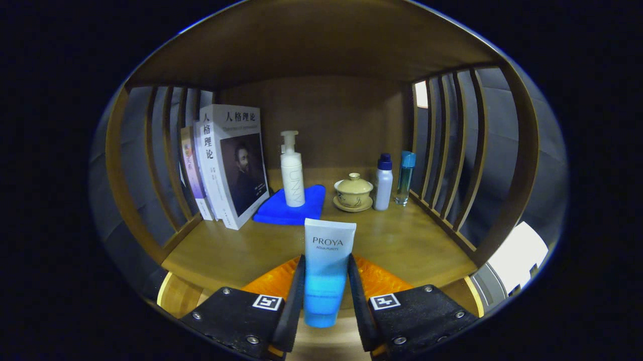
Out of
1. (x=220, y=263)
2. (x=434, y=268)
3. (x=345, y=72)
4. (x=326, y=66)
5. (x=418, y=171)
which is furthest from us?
(x=418, y=171)

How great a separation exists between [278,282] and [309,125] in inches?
15.02

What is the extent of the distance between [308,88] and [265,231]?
1.261 ft

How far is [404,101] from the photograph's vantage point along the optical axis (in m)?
0.344

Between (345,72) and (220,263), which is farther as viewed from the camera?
(345,72)

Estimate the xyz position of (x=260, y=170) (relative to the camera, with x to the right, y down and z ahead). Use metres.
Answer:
(-0.159, -0.047, 0.379)

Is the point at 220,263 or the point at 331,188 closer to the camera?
the point at 220,263

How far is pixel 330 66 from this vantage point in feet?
0.877

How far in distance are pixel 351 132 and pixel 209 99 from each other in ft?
1.303

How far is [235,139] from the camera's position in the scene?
26.6 centimetres

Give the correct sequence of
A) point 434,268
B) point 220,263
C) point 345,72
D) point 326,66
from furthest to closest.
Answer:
point 345,72 → point 326,66 → point 220,263 → point 434,268

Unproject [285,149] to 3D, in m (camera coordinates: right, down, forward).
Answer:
(-0.081, -0.087, 0.317)

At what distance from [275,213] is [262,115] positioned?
281 millimetres

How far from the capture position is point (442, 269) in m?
0.166

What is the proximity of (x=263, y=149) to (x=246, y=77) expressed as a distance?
0.746 feet

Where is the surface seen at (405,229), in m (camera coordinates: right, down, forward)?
(0.150, 0.093, 0.276)

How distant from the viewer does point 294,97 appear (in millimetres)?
344

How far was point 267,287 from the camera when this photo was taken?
7.6 cm

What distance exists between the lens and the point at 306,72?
301 mm

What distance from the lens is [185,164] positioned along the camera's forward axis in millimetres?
242

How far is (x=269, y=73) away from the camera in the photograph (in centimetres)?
27.6

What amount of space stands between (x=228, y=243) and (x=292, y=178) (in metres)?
0.193

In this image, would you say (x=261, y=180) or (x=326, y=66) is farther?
(x=261, y=180)
